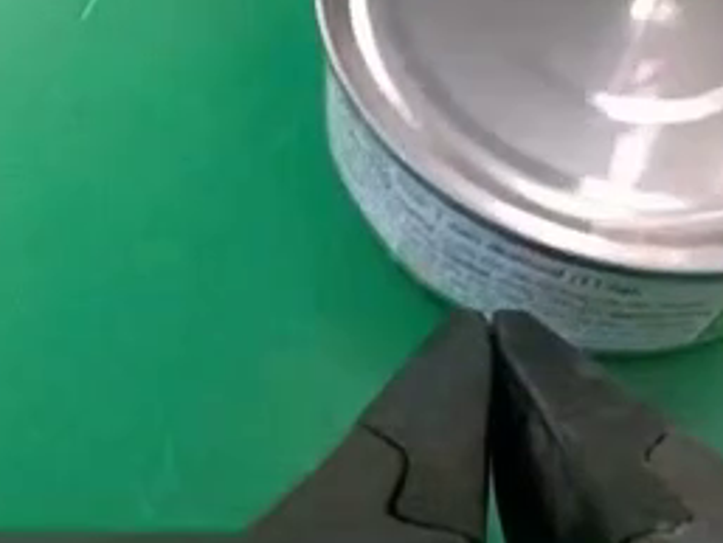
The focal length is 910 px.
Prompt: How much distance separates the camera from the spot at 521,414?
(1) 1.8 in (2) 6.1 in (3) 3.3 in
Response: 3

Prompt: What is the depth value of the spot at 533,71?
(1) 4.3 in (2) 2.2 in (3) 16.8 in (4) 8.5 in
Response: 1

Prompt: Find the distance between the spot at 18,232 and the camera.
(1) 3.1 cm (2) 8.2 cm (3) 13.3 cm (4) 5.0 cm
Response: 3

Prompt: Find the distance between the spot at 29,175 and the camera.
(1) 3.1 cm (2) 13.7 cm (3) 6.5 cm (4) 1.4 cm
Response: 2

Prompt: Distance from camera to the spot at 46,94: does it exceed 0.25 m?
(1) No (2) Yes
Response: 1

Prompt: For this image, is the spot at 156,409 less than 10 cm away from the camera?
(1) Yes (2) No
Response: 2

